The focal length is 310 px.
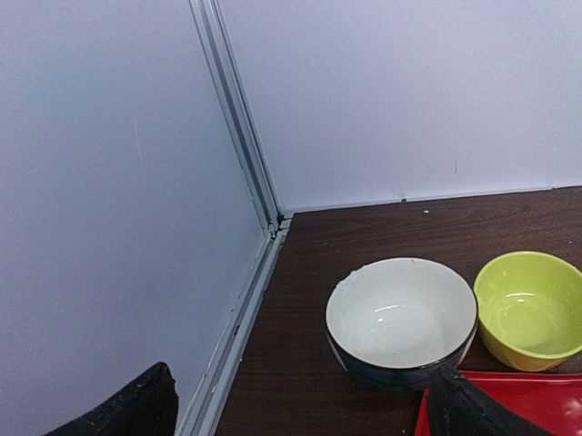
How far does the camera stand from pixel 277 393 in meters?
0.24

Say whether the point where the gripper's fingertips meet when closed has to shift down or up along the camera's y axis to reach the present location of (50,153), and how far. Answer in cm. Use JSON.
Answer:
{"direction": "up", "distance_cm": 10.4}

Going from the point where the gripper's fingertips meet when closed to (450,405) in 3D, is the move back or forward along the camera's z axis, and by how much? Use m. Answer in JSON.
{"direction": "back", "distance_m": 0.019}

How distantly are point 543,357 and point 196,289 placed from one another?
322mm

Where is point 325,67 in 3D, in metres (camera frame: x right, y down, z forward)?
(0.038, -0.227, 0.393)

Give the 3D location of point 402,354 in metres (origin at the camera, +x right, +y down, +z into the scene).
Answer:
(0.083, 0.102, 0.221)

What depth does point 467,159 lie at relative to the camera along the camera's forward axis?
1.367 ft

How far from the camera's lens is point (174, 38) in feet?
0.99

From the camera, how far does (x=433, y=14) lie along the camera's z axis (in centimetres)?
31.9

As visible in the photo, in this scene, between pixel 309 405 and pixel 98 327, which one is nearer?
pixel 98 327

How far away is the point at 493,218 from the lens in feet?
1.18

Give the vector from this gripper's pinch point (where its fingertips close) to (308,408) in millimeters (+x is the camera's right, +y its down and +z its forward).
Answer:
(7, 95, 127)

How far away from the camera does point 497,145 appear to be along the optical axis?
1.289 ft

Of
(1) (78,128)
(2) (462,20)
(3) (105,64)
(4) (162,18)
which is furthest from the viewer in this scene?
(2) (462,20)

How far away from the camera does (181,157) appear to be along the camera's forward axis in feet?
1.03

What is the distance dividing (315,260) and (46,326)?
0.991 ft

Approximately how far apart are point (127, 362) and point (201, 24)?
1.383 ft

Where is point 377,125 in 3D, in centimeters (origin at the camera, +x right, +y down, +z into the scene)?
(11.7, -15.0, 42.4)

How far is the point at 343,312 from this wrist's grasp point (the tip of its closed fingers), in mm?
149

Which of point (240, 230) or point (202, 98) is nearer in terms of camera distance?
point (202, 98)

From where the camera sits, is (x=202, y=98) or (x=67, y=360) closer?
(x=67, y=360)

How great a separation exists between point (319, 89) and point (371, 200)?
195 millimetres

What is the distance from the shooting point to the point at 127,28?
0.23 metres

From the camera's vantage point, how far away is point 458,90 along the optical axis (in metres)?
0.37

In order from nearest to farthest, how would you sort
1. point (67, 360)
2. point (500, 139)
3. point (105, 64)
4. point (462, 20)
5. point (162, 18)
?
point (67, 360) < point (105, 64) < point (162, 18) < point (462, 20) < point (500, 139)

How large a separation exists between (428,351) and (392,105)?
1.095 feet

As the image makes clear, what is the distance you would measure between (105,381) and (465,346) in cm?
25.5
